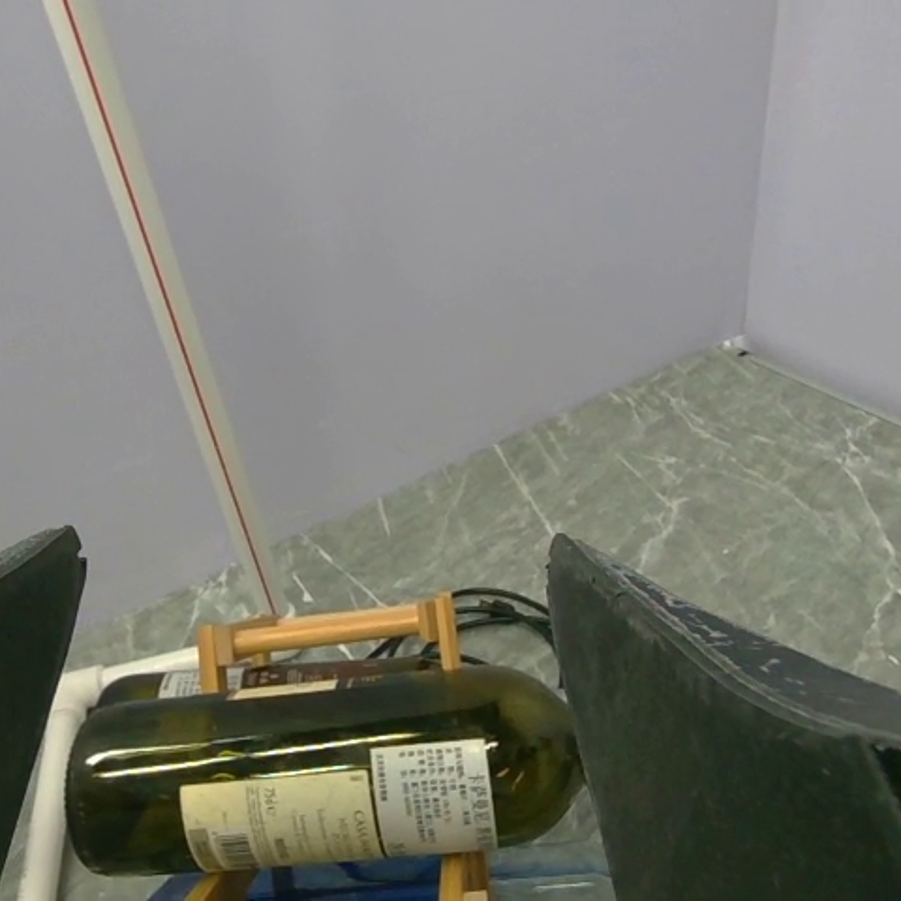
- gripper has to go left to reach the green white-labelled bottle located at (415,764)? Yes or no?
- no
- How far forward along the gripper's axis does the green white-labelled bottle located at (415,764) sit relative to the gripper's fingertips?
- approximately 26 millimetres
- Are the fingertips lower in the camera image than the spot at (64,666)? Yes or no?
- no
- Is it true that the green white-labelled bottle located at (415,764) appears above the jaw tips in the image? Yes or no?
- no
